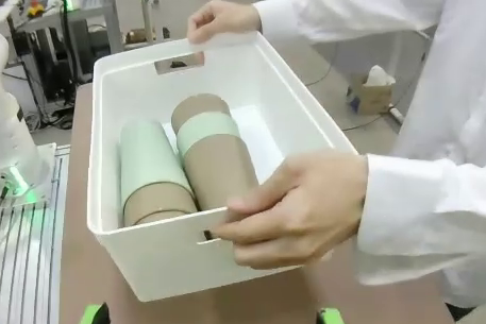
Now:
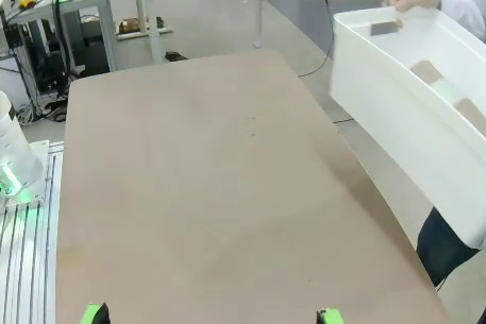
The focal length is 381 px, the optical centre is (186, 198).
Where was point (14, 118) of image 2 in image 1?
[22, 120]
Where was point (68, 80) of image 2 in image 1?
[75, 87]
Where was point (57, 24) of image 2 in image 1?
[65, 33]
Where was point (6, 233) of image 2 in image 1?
[13, 232]
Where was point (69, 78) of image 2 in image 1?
[76, 85]
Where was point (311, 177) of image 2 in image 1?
hidden
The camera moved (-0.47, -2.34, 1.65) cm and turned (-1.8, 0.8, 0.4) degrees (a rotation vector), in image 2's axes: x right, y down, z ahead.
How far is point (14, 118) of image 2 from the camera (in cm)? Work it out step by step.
Match in image 1: (22, 120)
Lens distortion: too large to triangulate
Depth: about 85.3 cm
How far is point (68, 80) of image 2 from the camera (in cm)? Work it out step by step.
Match in image 1: (75, 87)
Lens distortion: too large to triangulate
Depth: about 248.7 cm
